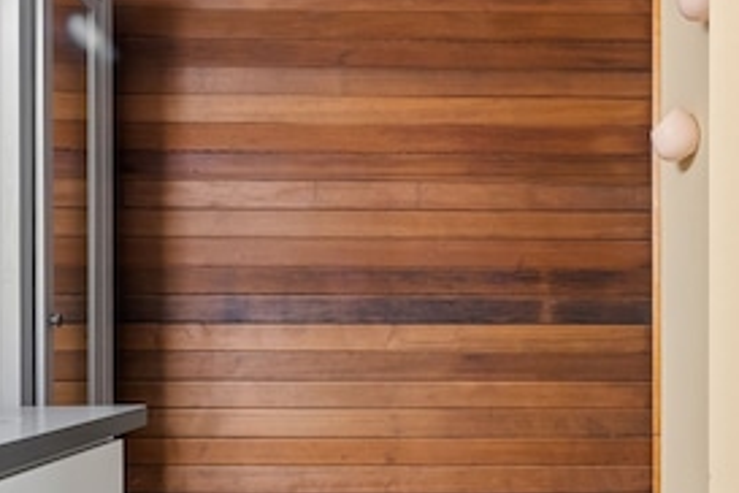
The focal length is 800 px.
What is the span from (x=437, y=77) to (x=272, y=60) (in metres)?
0.50

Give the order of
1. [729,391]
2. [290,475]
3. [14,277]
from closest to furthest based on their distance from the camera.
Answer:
[729,391] → [14,277] → [290,475]

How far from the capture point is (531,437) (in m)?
2.35

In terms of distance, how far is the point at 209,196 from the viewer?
2.47m

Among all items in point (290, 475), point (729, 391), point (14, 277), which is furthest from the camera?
point (290, 475)

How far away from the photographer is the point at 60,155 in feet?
6.62

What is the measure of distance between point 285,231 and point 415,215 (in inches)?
15.5

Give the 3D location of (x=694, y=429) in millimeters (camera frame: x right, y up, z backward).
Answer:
(860, -483, -2003)

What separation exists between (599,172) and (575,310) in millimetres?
425

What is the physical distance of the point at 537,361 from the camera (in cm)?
238

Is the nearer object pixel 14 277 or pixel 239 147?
pixel 14 277

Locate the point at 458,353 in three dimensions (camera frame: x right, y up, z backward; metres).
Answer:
(0.28, -0.33, -2.39)

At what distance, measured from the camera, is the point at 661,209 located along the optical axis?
2.35 m

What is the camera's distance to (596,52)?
2493 mm

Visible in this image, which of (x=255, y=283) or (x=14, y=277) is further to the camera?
(x=255, y=283)

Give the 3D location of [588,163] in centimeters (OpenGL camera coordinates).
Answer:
(67, 24, -244)

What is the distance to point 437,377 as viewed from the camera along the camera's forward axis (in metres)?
2.38

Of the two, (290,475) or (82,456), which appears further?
(290,475)

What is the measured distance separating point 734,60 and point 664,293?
122 centimetres

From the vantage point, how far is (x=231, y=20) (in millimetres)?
2551

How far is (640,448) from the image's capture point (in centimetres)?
232

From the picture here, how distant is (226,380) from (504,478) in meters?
0.89

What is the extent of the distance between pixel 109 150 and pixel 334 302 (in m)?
0.75
